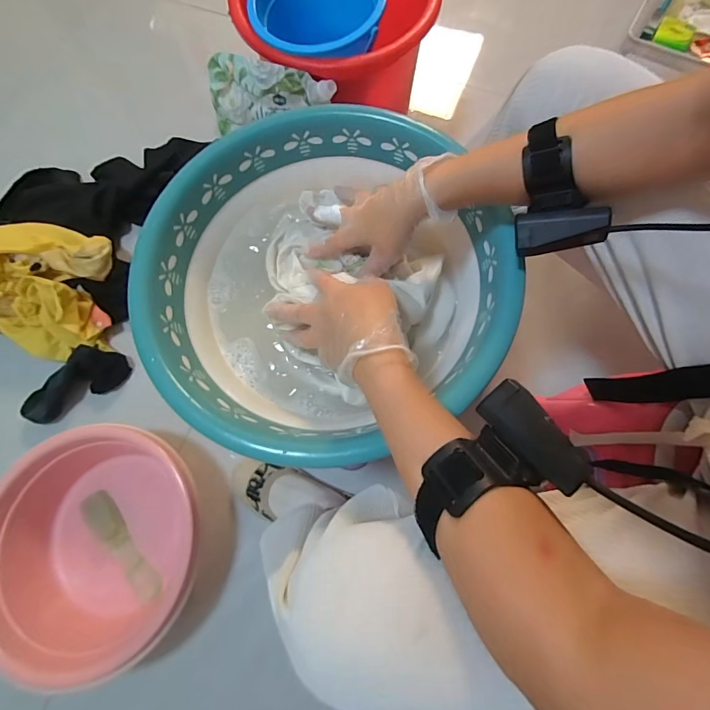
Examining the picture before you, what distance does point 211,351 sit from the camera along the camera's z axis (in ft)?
1.516

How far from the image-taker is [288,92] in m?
0.577

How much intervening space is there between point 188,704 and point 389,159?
3.551ft

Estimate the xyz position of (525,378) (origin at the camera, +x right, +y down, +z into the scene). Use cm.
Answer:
(29.9, 3.7, 70.8)

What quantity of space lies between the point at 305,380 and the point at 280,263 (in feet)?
0.471

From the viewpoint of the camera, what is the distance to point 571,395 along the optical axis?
2.009 ft

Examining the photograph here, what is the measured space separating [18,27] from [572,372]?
63.98 inches

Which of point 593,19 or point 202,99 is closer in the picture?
point 593,19

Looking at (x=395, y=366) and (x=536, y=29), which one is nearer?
(x=395, y=366)

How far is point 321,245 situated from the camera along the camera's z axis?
44.4 cm

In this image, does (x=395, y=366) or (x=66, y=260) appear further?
(x=66, y=260)

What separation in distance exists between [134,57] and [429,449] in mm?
1467

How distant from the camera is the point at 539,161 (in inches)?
11.51

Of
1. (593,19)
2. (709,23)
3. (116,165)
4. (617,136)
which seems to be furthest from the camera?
(593,19)

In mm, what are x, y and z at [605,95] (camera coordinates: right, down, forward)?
(215, -223, 315)

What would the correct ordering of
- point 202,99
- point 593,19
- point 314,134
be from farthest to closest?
point 202,99
point 593,19
point 314,134

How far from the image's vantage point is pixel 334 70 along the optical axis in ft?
1.750

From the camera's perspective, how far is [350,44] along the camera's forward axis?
20.80 inches

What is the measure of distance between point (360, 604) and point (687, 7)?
904mm

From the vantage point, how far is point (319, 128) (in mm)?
430

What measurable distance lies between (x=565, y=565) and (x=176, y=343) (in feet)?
1.179

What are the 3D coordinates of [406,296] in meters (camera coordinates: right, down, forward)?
(0.053, -0.062, 0.407)

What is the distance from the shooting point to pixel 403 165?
0.443 metres
